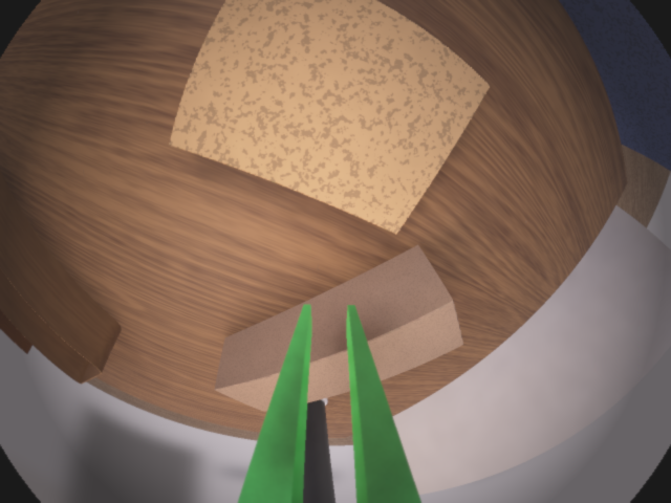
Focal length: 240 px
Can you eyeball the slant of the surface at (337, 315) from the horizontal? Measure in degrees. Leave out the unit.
90
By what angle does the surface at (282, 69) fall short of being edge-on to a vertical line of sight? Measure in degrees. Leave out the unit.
90
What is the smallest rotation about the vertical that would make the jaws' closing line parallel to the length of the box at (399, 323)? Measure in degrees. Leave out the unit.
31
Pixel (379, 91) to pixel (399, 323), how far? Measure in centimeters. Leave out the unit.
14
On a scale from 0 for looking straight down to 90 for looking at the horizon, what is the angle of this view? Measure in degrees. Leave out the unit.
35
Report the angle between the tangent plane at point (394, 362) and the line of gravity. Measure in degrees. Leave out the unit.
90
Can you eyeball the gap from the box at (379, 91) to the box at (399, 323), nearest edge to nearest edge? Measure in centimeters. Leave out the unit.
4
